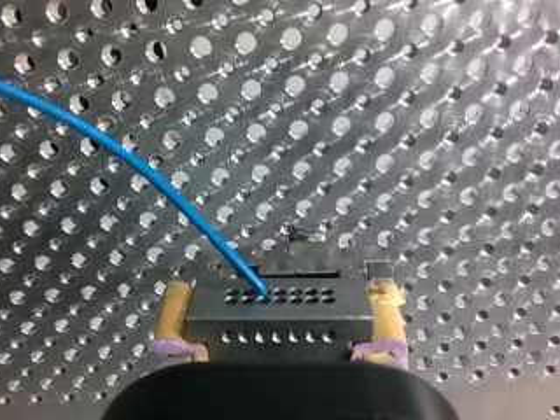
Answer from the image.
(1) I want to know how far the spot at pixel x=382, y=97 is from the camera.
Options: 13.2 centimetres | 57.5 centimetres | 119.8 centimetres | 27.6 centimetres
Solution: 27.6 centimetres
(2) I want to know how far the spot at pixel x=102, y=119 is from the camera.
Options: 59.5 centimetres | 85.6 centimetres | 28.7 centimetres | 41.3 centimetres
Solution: 28.7 centimetres
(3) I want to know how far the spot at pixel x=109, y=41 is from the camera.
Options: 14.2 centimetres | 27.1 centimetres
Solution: 27.1 centimetres
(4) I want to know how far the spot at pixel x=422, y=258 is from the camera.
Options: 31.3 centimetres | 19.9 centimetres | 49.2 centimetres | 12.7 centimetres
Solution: 31.3 centimetres
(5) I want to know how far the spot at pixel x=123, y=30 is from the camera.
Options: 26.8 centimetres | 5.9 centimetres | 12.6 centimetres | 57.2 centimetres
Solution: 26.8 centimetres
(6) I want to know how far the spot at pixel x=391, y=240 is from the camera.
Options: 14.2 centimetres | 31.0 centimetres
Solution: 31.0 centimetres
